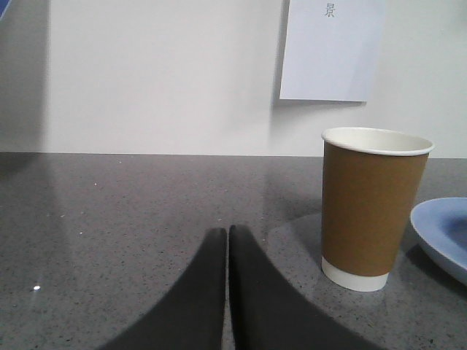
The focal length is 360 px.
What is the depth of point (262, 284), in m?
0.081
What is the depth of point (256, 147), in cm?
71.8
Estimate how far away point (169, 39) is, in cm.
64.3
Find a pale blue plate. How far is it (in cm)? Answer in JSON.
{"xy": [438, 219], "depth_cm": 42.3}
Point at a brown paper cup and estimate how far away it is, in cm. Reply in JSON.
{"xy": [373, 167], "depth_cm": 27.6}
